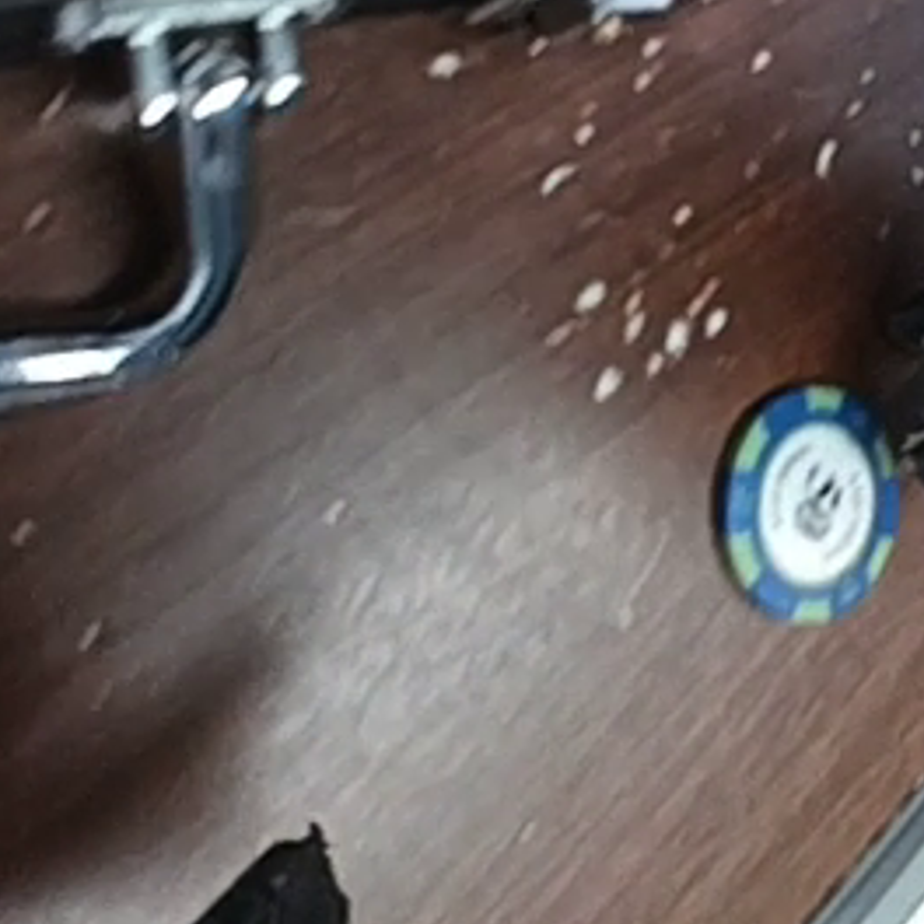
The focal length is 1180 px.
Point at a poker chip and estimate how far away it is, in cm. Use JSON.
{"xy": [810, 481], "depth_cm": 19.7}
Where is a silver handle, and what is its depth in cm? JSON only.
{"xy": [197, 85], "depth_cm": 12.0}
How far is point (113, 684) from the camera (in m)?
0.13
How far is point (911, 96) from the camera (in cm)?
22.4
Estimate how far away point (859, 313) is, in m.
0.21
